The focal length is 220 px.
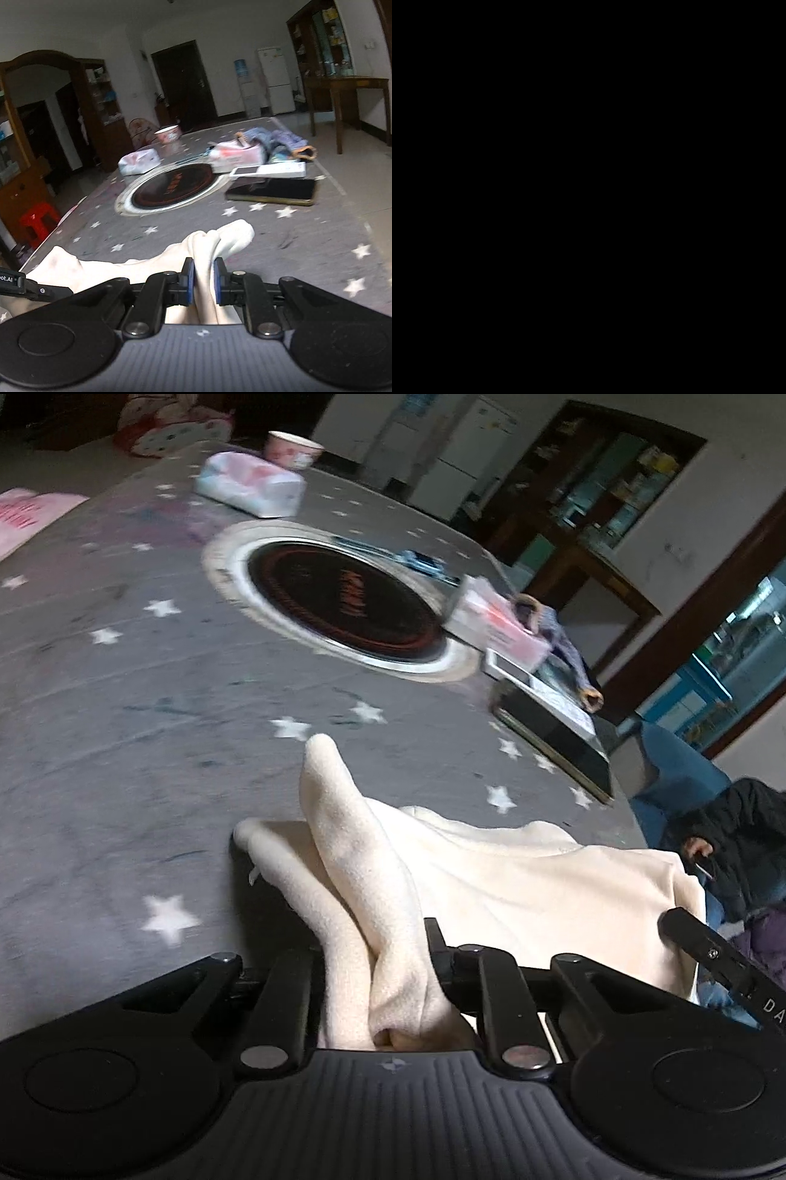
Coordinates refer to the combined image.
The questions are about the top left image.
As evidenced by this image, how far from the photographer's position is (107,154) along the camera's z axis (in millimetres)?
3659

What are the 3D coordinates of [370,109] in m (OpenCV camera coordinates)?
(2.102, -1.099, 1.957)

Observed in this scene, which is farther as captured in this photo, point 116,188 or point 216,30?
point 216,30

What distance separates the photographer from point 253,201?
0.372 m

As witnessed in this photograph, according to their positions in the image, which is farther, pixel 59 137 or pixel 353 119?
pixel 59 137

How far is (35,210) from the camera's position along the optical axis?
1656 mm

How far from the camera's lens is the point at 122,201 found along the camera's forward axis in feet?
1.832

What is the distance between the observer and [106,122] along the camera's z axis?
360.3cm

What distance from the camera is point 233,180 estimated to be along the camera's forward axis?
0.459 metres

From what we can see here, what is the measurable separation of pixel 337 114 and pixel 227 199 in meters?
2.042

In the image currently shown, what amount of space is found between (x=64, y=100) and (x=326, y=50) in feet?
17.363

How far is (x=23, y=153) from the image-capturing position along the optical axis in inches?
71.72

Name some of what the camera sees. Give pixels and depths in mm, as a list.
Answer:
- red plastic stool (39, 222): 1596 mm
- round black cooktop (173, 189): 536 mm
- pink bowl (168, 134): 998 mm
- garment (203, 250): 145 mm
- white fridge (275, 80): 3764 mm
- soft tissue pack (140, 161): 689 mm

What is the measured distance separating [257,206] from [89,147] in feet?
14.840

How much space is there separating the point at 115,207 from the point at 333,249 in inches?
18.75

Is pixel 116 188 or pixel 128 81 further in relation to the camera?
pixel 128 81

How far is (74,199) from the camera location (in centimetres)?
305.8

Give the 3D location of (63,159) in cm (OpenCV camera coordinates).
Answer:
(-302.2, -86.8, 441.4)
